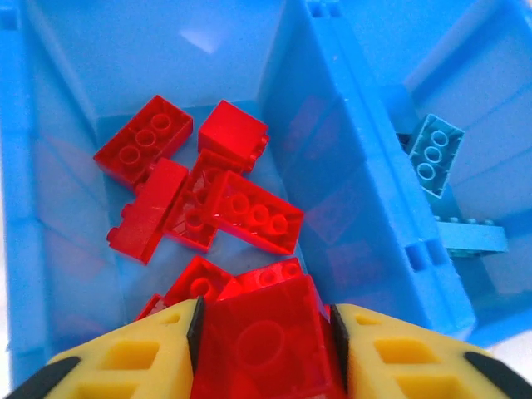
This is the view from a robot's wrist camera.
1. A scanner reads this picture one horizontal line at a time, beginning with the top line. Which of the red legos seen at x=250, y=212 or the red brick seen at x=264, y=346 does it reach first?
The red legos.
2. Someone ordered these by distance from the lens, farthest first: the red brick seen at x=264, y=346, then the red legos seen at x=250, y=212. Is that wrong or correct?
Wrong.
3. Which direction should the red brick seen at x=264, y=346 be pushed, away from the camera or toward the camera, so it ends up the same distance from the lens as the red legos seen at x=250, y=212?
Away from the camera.
4. Calling sorted(objects, key=lambda o: o.y) on pixel coordinates with y pointing down, which is first, the red brick seen at x=264, y=346 or the red legos seen at x=250, y=212?
The red legos.
